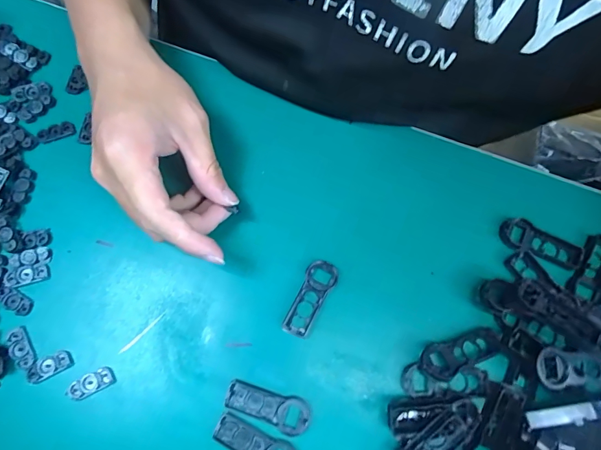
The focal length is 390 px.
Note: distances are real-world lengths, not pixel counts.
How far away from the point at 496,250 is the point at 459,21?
15.8cm

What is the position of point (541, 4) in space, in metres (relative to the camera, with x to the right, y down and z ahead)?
(0.122, -0.112, 0.197)

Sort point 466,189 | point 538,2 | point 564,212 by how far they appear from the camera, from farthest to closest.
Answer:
point 564,212, point 466,189, point 538,2

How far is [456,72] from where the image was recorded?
0.24m

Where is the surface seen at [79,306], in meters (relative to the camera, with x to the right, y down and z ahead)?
(-0.154, 0.057, 0.268)

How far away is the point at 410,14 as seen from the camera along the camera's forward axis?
217 mm

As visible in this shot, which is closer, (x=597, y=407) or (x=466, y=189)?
(x=597, y=407)

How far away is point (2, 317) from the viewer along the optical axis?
262 mm

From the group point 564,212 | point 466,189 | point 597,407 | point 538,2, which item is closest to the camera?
point 538,2

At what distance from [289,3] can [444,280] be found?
0.694 ft

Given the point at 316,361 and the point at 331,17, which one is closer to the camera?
the point at 331,17

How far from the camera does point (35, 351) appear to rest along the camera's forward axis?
257 millimetres

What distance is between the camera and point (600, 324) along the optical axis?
25.6 cm

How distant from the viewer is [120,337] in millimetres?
263

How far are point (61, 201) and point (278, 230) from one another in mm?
166

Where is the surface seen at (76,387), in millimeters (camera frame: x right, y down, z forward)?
(-146, 106, 251)

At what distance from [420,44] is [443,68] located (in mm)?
21

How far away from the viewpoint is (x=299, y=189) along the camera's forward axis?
302 millimetres

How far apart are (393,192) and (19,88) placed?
312mm

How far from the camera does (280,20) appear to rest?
249 millimetres

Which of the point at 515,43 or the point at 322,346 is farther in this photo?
the point at 322,346

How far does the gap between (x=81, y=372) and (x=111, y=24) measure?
0.23 m

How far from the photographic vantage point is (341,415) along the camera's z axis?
0.25 metres
